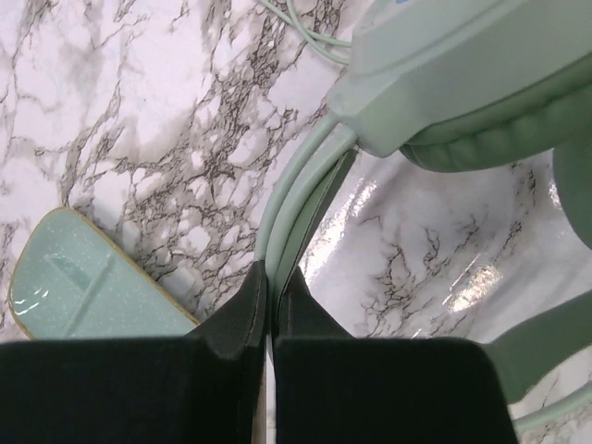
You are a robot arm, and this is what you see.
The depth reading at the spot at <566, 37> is 7.1 cm.
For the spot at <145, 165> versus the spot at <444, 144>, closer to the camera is the spot at <444, 144>.
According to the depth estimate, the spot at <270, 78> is 28.6 cm from the camera.
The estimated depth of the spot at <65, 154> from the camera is 34.7 cm.
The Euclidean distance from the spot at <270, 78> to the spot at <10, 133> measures 28.1 cm.
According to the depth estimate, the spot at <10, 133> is 36.3 cm from the camera.
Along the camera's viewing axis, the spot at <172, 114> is 31.2 cm out.
